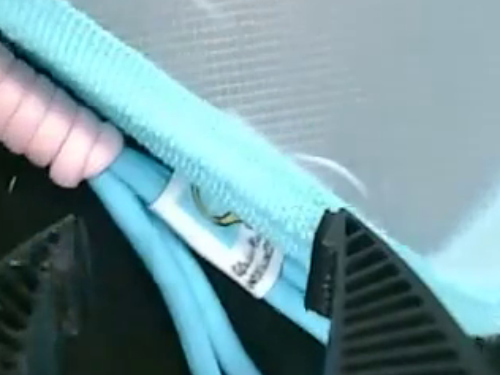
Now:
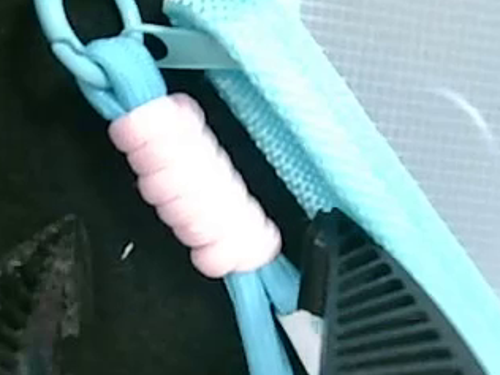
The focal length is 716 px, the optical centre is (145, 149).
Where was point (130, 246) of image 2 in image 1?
[19, 177]
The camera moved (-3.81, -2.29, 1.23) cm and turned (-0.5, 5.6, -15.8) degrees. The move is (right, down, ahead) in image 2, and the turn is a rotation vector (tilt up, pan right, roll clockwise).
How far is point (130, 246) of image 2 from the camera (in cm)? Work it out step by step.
Same point in image 1: (19, 177)
Lens distortion: small
Corrected for the turn = (19, 177) rotated by (0.5, -5.6, 15.8) degrees = (-56, 125)
Disparity in x = -56 - 130 = -186 px
Pixels from centre = -56 - 145 = -201 px
Depth = (focal length * move right - pixels from centre * move ahead) / disparity = (716 * (-3.81) - (-201) * 1.23) / (-186) = (-2727.96 - (-247.23)) / (-186) = -2480.73 / (-186) = 13.3 cm
